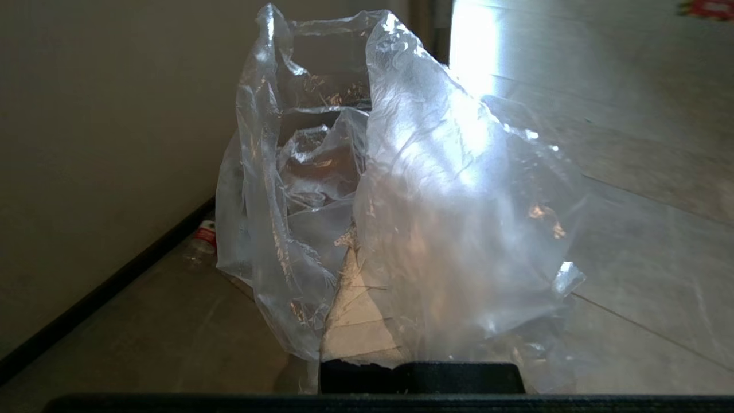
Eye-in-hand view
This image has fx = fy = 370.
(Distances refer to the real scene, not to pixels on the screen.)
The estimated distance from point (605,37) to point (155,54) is 174cm.
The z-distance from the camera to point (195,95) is 88cm.
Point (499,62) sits 148cm from the camera.
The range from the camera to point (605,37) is 159cm.
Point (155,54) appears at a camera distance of 77cm.
